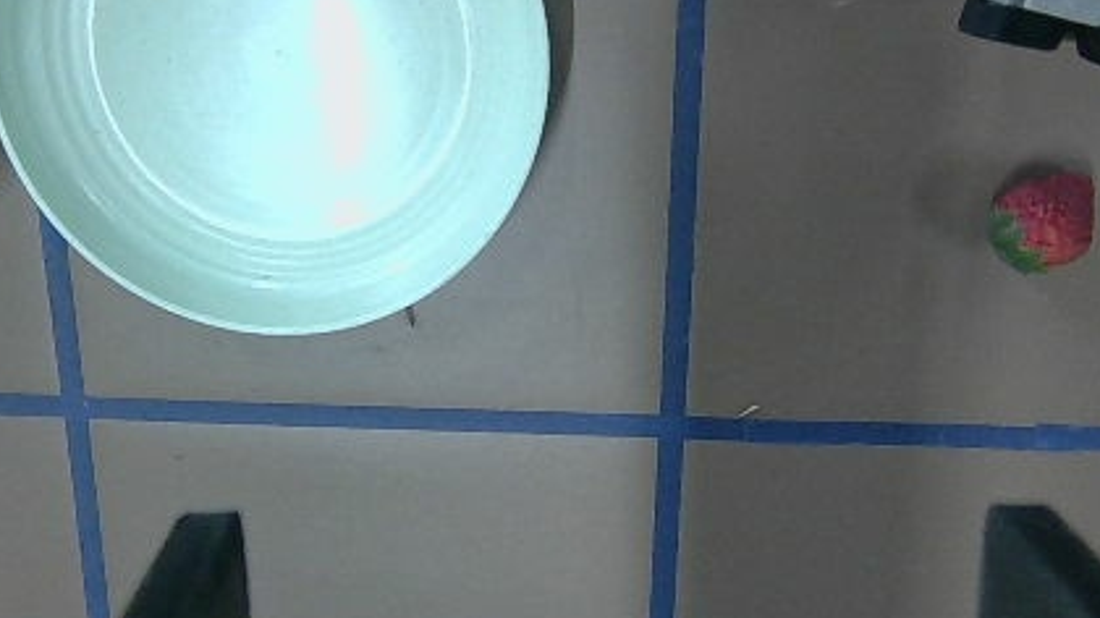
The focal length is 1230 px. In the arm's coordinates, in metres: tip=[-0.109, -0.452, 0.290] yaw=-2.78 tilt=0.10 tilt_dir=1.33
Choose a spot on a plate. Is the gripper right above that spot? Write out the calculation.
Plate: at (268, 40)
Where the gripper would land: (621, 110)
Offset right in the image ~ -0.125 m
Offset up in the image ~ 0.027 m
Image right, in the arm's axes = (cos(yaw), sin(yaw)) = (cos(-2.78), sin(-2.78)) = (-0.935, -0.354)
Image up, in the arm's axes = (-sin(yaw), cos(yaw)) = (0.354, -0.935)
Move = offset right * image right + offset up * image up = -0.125 * (-0.935, -0.354) + 0.027 * (0.354, -0.935) = (0.126, 0.019) m
New position = tip + move = (-0.109, -0.452) + (0.126, 0.019) = (0.017, -0.433) m
Length of the move = sqrt(0.126**2 + 0.019**2) = 0.127 m
Lined up (within 0.02 m)? 0.127 >= 0.02, so no
